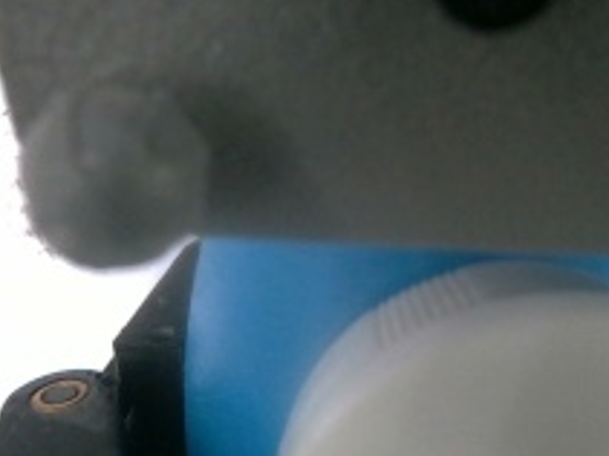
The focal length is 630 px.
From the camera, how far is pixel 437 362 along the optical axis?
60mm

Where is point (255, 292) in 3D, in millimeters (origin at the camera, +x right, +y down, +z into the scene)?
(-6, 8, 80)

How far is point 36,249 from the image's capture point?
1.014 ft

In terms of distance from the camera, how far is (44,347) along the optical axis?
1.029 ft

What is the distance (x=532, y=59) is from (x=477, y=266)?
0.03 m

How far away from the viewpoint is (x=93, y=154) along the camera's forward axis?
49 millimetres

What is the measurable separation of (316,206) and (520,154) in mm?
18

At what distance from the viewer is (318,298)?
0.07 metres

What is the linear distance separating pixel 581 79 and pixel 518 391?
0.03 meters

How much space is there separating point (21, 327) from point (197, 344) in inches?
10.16

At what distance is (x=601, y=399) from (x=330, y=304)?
3.1 centimetres

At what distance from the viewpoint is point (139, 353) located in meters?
0.09

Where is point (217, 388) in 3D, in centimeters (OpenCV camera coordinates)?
(-1.1, 2.1, 8.4)

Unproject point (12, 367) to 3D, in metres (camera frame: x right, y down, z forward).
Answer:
(-0.141, 0.068, 0.315)

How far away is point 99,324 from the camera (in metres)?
0.31

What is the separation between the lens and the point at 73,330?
31.3 centimetres

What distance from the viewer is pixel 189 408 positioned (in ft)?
0.30
